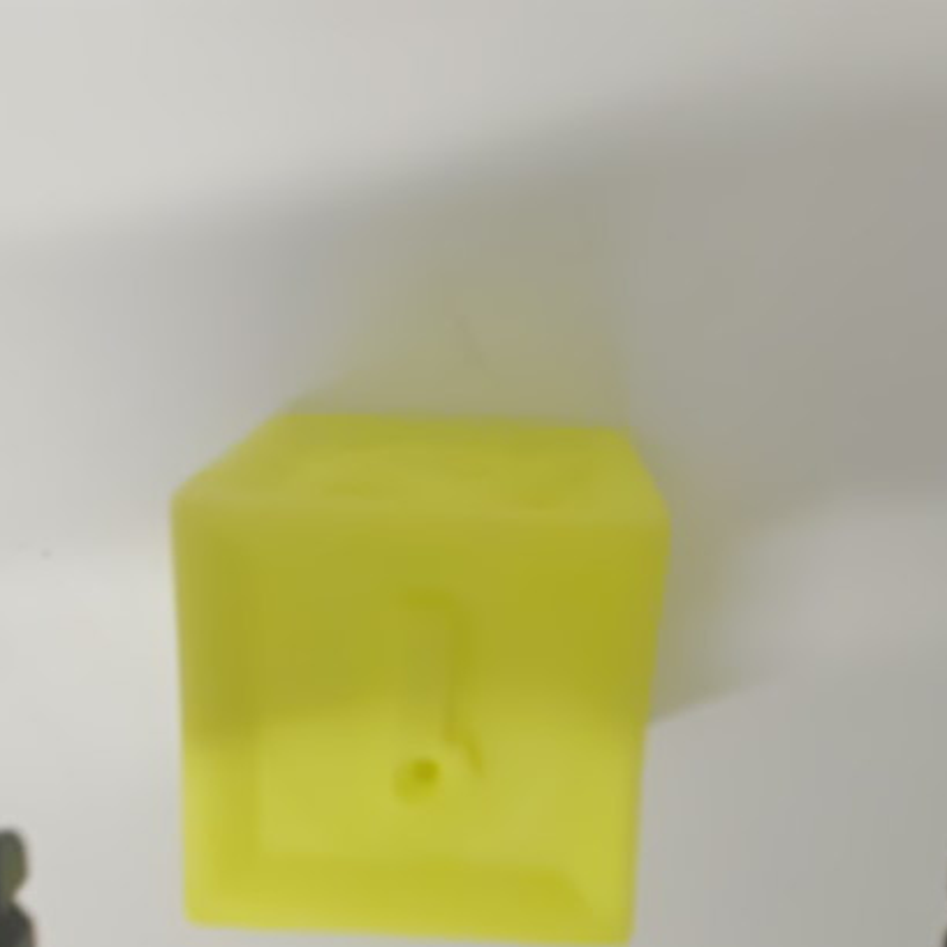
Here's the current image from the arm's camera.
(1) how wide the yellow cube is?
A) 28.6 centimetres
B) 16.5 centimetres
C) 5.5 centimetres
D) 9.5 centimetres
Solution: C)
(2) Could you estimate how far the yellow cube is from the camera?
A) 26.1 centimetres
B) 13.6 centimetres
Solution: B)
